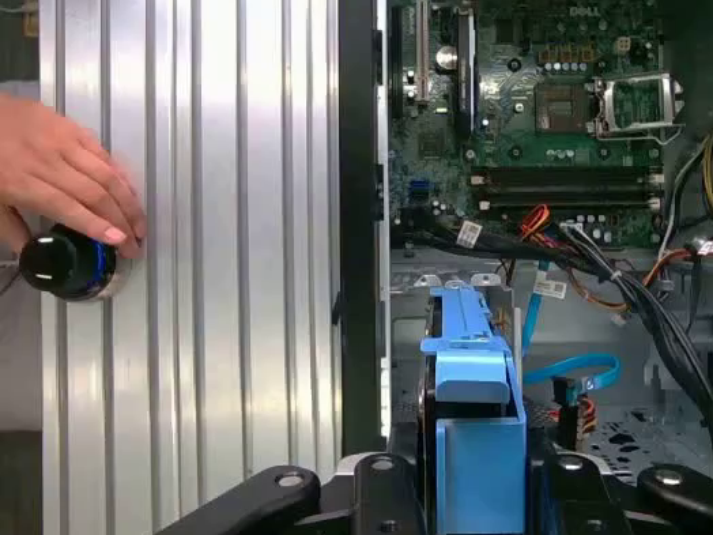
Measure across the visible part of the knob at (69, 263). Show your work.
Actual size ≈ 5.3 cm
Opposite edges: (56, 296), (82, 235)
Size in pixels = √((82 - 56)² + (296 - 235)²) = 66 px
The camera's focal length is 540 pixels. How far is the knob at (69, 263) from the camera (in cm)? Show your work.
Depth = focal length × actual size / size in pixels = 540 × 5.3 / 66 = 43.4 cm
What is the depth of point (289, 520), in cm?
9.8
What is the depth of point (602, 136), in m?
0.456
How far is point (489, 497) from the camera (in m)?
0.122
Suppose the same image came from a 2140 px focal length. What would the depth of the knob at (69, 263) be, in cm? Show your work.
Depth = focal length × actual size / size in pixels = 2140 × 5.3 / 66 = 171.8 cm
